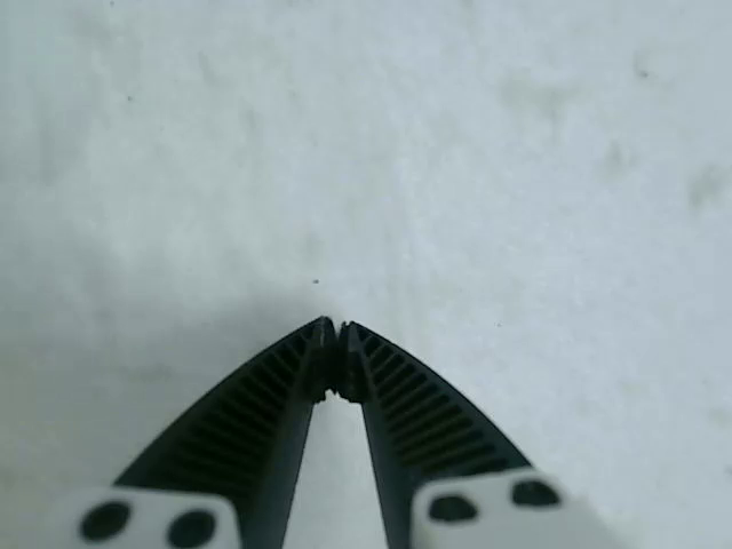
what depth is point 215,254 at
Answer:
127 mm
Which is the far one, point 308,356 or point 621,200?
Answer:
point 621,200
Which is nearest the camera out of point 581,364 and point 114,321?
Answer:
point 114,321
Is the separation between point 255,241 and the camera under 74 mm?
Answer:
no
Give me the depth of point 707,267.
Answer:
151 mm
